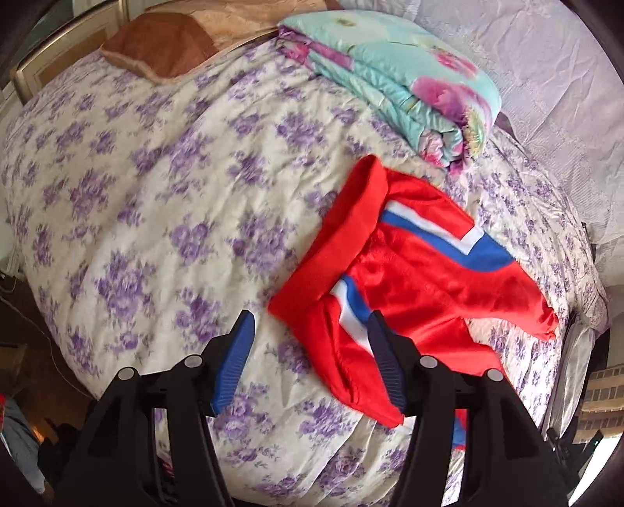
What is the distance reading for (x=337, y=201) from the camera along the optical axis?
0.277 m

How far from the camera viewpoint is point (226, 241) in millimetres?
231

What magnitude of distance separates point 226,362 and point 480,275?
366mm

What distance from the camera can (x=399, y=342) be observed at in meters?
0.088

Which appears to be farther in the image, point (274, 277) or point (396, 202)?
point (396, 202)

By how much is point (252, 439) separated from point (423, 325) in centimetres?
21.6

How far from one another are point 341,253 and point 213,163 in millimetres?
179

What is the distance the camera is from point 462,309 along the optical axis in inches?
10.37

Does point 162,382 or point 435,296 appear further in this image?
point 435,296

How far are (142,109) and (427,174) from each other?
454 mm

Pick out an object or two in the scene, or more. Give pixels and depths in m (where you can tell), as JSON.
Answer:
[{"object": "red pants", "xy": [410, 281], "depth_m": 0.257}, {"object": "folded turquoise quilt", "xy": [398, 86], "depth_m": 0.297}, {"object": "brown pillow", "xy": [160, 49]}, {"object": "bed", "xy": [164, 203], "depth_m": 0.220}]

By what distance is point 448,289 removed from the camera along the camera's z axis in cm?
26.8

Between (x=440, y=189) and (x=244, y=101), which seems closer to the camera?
(x=244, y=101)

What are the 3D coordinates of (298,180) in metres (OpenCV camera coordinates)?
(-0.014, -0.089, 0.272)

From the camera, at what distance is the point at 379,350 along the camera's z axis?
0.098m

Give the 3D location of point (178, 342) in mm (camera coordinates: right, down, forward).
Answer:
(-122, 79, 187)

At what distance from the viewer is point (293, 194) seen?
26.5 cm

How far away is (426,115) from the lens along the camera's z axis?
300 millimetres
